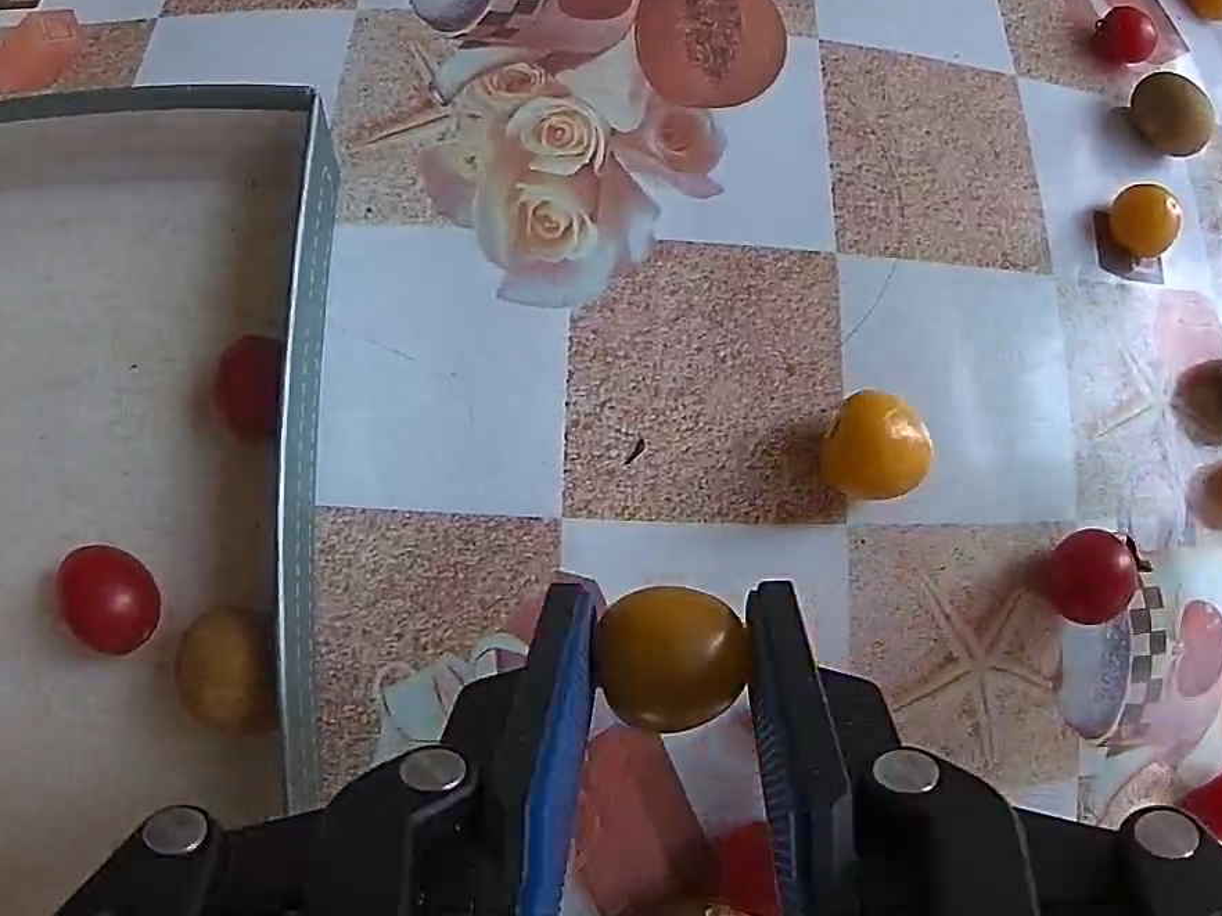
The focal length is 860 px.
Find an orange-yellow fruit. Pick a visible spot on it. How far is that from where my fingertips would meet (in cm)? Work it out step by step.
Where the fingertips would meet: at (670, 610), depth ≈ 13.1 cm
Orange-yellow fruit: at (874, 451), depth ≈ 17.7 cm
Ahead = object depth - fingertip depth = 17.7 - 13.1 = 4.6 cm
Right of the fingertips ≈ 4.3 cm
Down from the fingertips ≈ -2.1 cm
Total distance = sqrt(ahead^2 + right^2 + down^2) = sqrt(4.6^2 + 4.3^2 + (-2.1)^2) = 6.6 cm
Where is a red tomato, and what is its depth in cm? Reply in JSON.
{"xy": [105, 595], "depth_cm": 14.0}
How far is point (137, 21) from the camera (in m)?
0.196
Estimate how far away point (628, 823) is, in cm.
16.7
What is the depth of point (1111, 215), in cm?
21.9
